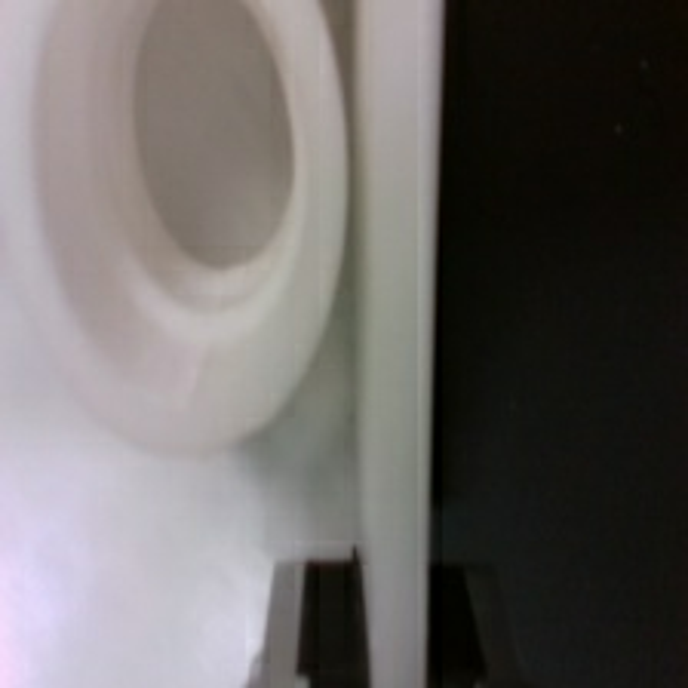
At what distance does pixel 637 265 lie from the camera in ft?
0.306

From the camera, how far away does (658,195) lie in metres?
0.091

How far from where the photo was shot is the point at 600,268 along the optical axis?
93mm

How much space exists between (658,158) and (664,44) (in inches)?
0.44

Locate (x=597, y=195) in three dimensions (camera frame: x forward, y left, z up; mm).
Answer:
(90, -46, 15)

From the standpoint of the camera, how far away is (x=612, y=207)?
0.297 ft

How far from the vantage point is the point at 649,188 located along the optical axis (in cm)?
9.0

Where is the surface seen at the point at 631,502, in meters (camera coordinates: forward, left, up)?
(0.104, -0.060, -0.020)

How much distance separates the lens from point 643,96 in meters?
0.087

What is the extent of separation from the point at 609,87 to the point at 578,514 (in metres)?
0.049

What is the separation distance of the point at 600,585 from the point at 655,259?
0.137ft

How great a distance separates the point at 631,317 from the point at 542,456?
2.4 centimetres

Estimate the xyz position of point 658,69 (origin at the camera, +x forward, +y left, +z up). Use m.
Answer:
(0.086, -0.055, 0.027)

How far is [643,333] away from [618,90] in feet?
0.092

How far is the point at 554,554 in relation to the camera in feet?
0.345

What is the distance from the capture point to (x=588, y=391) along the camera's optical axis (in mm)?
98

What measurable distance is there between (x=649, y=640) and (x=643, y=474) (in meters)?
0.026

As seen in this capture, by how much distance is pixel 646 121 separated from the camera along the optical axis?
8.8 cm
